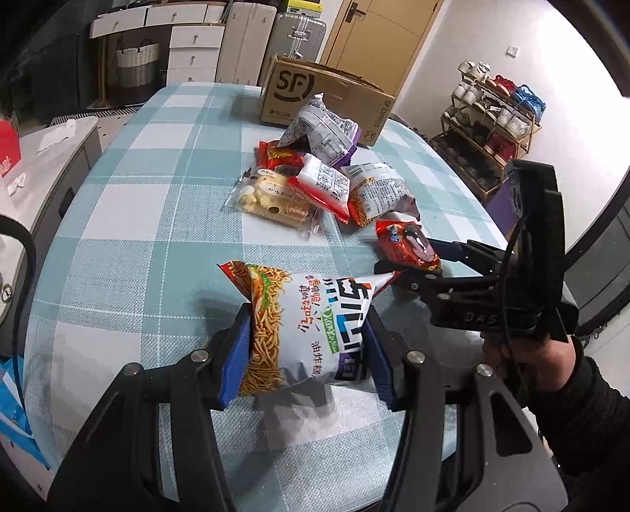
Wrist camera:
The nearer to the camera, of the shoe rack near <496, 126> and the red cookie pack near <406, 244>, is the red cookie pack.
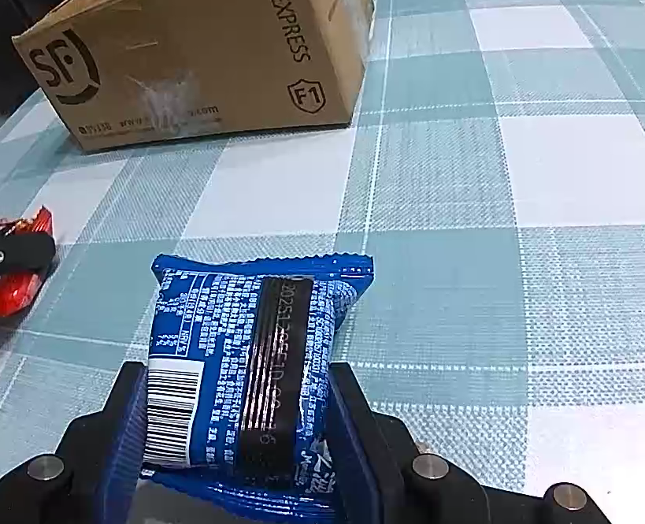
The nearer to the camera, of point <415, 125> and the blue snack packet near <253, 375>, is the blue snack packet near <253, 375>.
